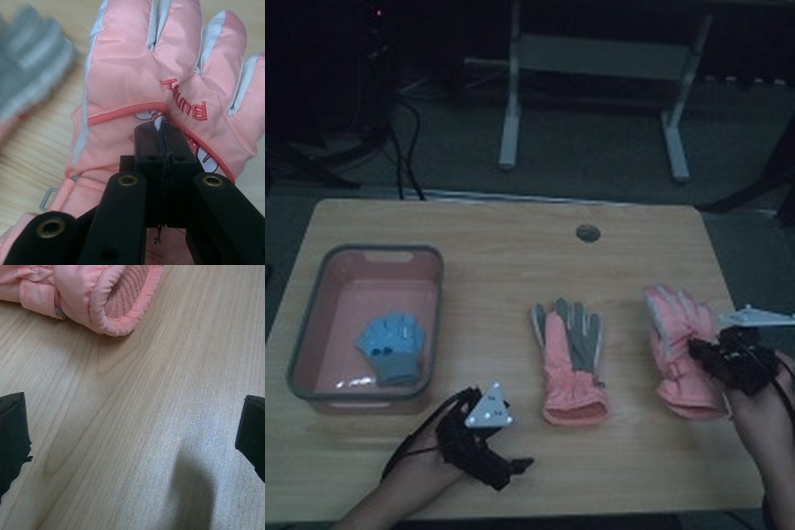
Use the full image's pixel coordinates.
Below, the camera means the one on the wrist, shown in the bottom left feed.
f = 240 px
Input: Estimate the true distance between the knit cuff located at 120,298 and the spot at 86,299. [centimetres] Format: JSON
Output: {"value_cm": 2.6}
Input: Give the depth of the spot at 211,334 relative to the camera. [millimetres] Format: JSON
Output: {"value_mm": 160}
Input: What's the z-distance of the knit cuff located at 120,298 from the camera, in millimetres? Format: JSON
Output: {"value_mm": 133}
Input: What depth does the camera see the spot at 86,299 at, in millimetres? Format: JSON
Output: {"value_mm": 114}
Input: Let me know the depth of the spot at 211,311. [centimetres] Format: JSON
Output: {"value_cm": 17.1}
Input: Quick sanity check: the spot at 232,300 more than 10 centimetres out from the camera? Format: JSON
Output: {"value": true}
